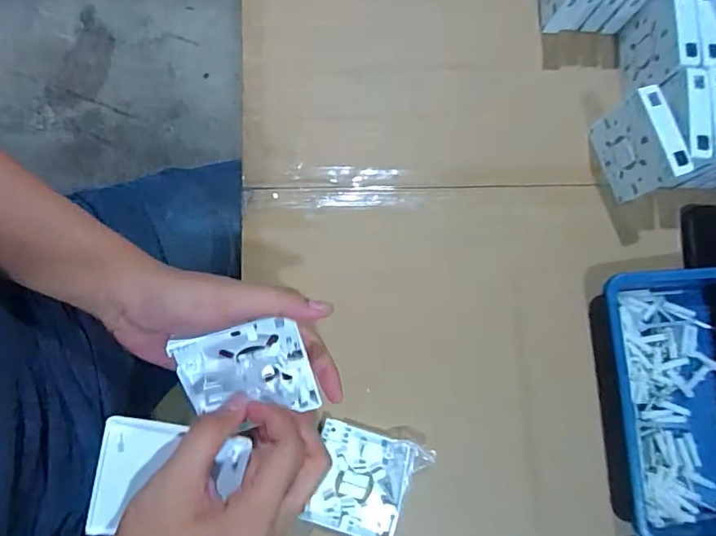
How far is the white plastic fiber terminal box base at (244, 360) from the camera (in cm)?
35.4
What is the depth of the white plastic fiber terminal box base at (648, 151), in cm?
46.9
